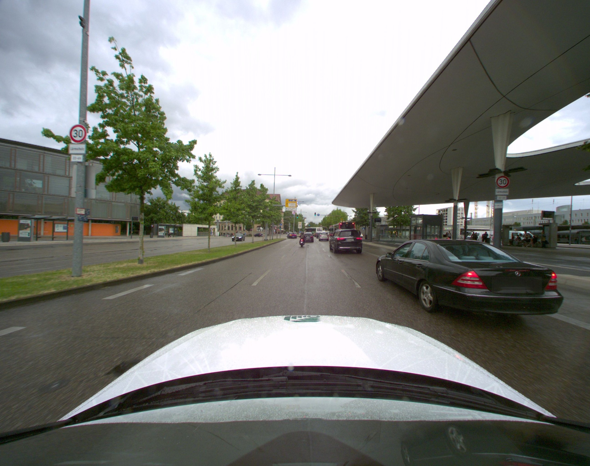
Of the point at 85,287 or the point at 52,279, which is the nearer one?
the point at 85,287

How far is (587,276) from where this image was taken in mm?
6699

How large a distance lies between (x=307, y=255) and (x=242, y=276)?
7.63 meters

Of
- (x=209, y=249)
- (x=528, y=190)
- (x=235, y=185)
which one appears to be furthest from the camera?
(x=528, y=190)

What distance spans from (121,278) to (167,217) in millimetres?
57973

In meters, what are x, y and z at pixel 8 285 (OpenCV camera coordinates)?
(-7.70, 1.40, 5.84)

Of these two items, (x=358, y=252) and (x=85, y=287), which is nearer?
(x=85, y=287)

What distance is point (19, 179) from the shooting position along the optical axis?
108 feet

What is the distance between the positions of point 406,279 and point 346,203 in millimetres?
41327

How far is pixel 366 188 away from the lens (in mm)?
29736

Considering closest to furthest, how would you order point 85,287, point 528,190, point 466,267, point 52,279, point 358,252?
point 466,267 → point 85,287 → point 52,279 → point 358,252 → point 528,190

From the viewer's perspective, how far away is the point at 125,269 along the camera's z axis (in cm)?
857

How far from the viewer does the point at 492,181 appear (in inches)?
919

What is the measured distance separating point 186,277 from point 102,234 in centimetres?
4621

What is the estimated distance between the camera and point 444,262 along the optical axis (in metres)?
3.93

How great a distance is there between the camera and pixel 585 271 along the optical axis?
7830 mm

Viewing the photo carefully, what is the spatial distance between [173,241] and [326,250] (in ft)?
98.4

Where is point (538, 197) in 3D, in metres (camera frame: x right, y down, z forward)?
(33.04, -4.69, 30.43)

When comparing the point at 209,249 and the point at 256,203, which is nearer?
the point at 209,249

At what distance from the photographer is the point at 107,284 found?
637cm

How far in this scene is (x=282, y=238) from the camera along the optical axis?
4438 centimetres

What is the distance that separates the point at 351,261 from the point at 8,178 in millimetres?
49959

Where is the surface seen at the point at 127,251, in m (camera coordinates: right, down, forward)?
(-13.65, 1.60, 17.58)
